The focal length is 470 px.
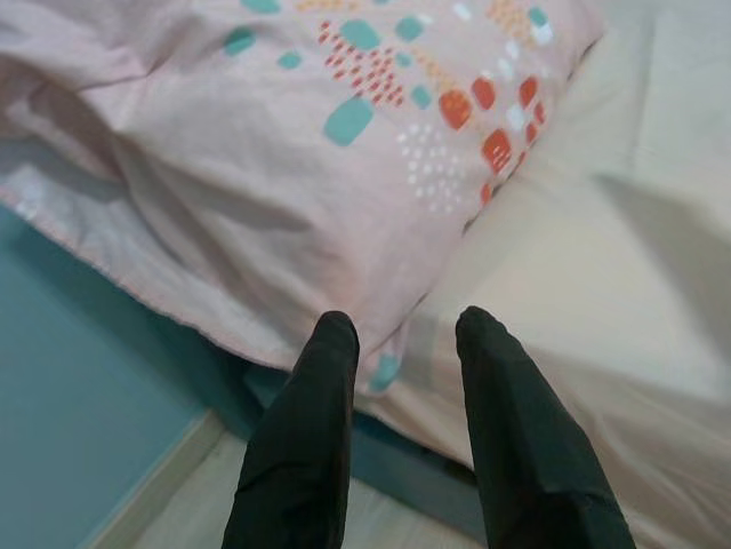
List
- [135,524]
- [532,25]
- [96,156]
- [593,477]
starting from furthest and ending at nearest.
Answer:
[135,524], [532,25], [96,156], [593,477]

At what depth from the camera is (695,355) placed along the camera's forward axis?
0.268 meters

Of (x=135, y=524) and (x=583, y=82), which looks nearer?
(x=583, y=82)

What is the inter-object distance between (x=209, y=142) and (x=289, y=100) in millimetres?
56

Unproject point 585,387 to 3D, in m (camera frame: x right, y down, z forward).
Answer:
(0.132, 0.070, 0.285)

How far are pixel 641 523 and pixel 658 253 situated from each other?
0.605 feet

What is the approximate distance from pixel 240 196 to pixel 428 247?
12.8 centimetres

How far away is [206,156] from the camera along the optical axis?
0.949 feet

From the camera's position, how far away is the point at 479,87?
0.361 m

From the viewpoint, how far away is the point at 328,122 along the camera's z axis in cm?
28.7

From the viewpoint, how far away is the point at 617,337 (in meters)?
0.286

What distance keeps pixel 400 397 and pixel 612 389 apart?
0.512 feet

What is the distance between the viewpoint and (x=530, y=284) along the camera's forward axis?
0.326 meters

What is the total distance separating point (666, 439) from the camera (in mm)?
268

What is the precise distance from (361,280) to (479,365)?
211 mm

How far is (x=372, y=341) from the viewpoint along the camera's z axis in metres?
0.311

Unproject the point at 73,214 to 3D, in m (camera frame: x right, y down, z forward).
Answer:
(-0.223, -0.044, 0.350)

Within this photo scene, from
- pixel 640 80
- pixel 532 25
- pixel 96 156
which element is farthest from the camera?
pixel 640 80

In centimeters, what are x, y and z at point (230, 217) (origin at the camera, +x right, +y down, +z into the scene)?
(-9.2, -3.6, 30.9)

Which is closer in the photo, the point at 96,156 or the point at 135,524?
the point at 96,156

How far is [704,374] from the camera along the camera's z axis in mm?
261

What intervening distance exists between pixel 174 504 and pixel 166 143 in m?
0.623
